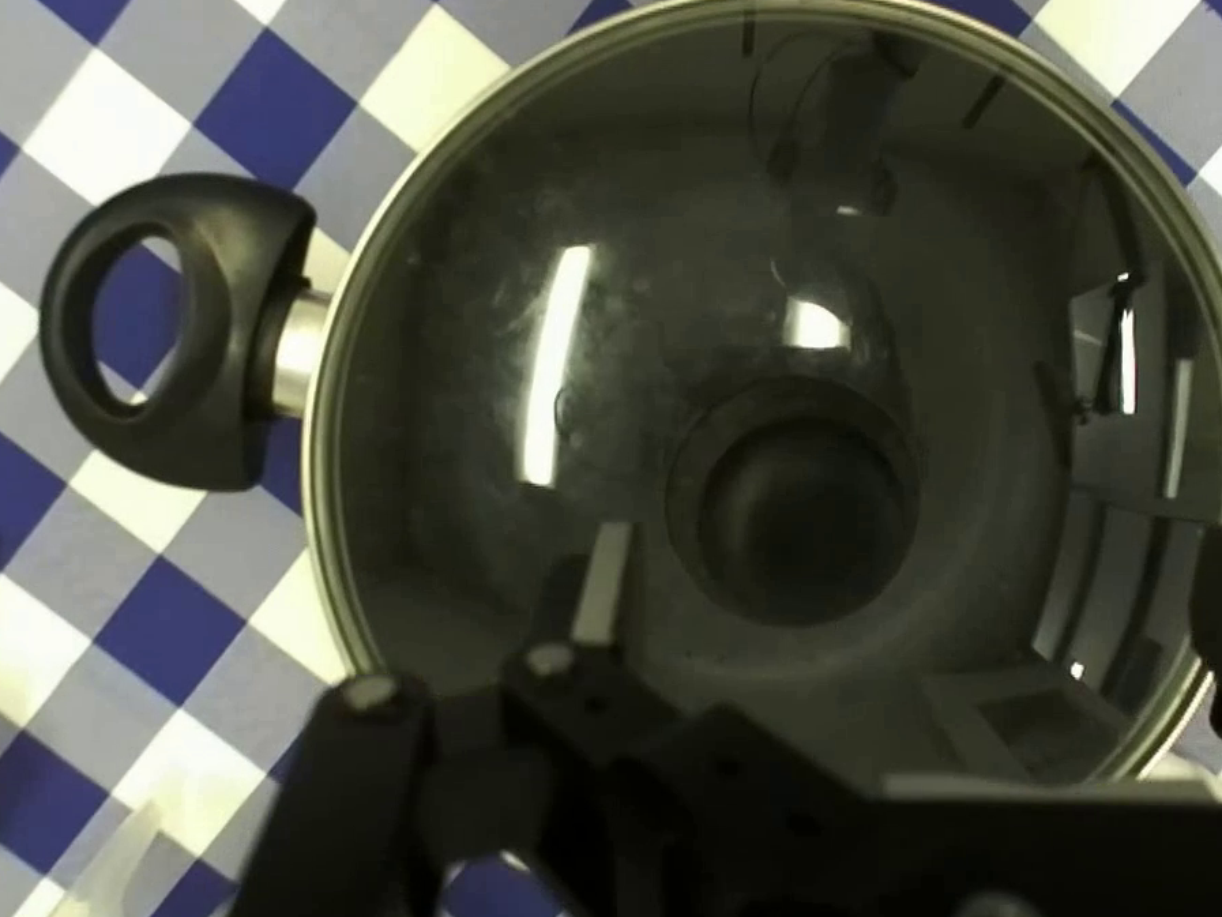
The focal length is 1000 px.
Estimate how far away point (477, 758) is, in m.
0.109
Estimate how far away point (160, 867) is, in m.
0.387
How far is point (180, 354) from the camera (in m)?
0.263
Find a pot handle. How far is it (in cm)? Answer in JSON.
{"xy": [184, 436], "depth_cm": 26.8}
